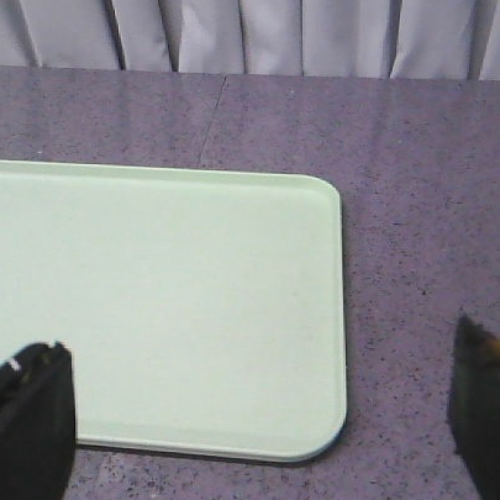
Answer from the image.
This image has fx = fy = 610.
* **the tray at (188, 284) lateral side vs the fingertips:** left
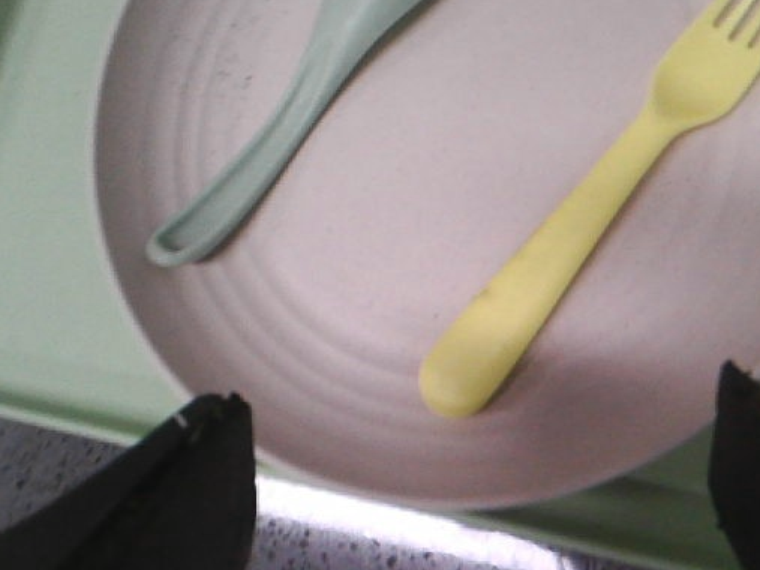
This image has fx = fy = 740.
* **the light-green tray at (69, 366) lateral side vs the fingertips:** left
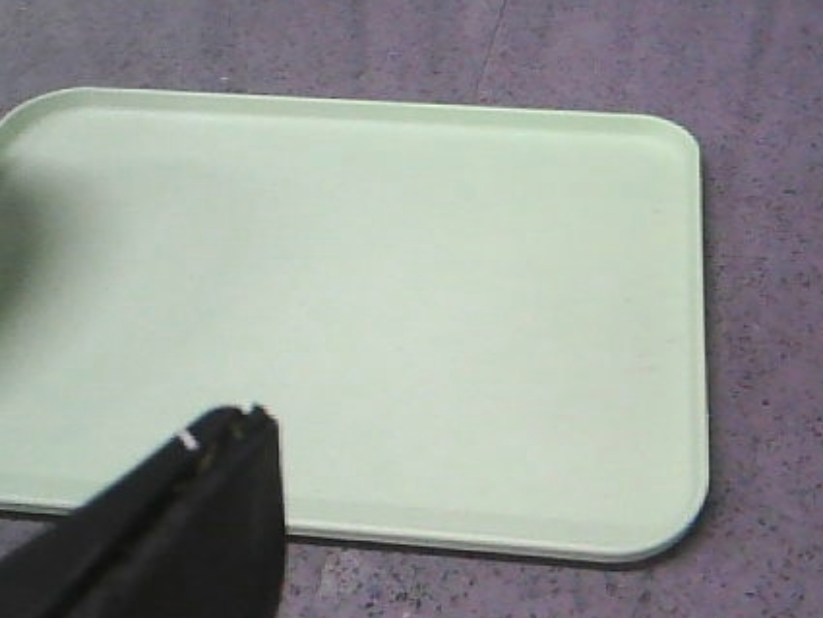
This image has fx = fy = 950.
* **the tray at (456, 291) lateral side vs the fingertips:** left
